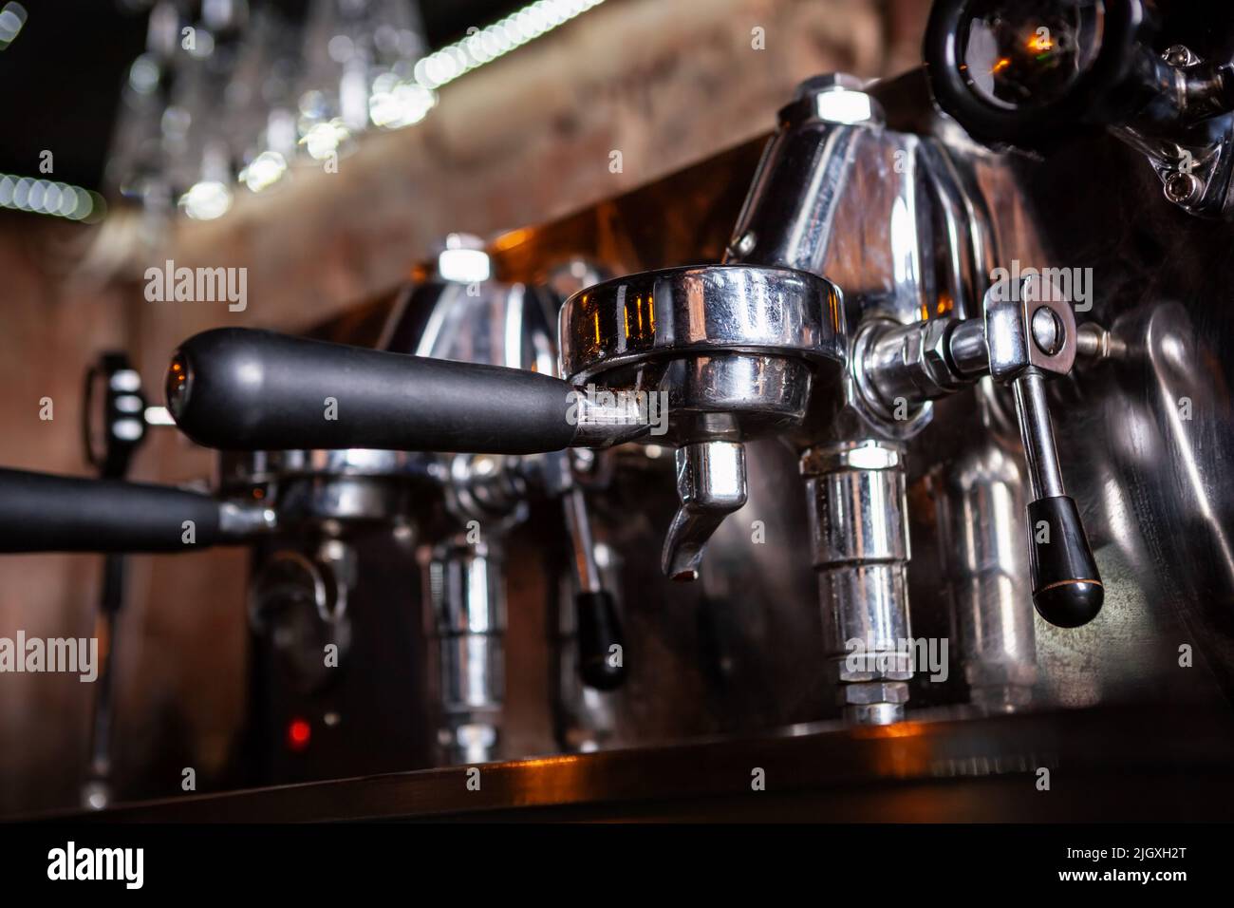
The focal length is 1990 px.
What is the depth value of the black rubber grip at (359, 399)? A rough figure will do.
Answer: Approx. 52 cm
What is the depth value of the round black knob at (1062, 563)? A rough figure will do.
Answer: Approx. 54 cm
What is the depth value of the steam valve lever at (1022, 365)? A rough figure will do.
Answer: Approx. 57 cm
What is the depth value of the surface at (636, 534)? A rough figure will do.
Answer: Approx. 82 cm
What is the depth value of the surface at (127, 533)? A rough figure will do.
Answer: Approx. 70 cm
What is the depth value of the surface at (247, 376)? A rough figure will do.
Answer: Approx. 51 cm
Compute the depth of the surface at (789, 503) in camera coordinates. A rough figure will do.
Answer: Approx. 76 cm
